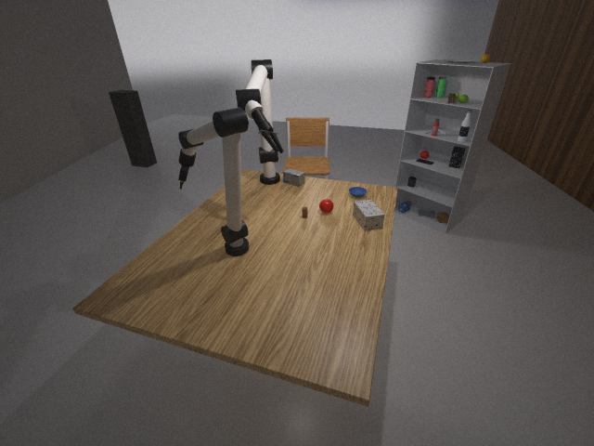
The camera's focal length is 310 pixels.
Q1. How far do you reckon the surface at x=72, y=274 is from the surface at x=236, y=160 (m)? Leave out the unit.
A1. 2.14

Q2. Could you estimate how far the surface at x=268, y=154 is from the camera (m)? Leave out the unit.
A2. 1.75

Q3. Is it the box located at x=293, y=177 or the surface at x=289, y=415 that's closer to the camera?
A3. surface at x=289, y=415

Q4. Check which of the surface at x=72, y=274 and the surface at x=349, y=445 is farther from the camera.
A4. surface at x=72, y=274

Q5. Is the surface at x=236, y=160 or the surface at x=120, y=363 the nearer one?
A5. surface at x=236, y=160

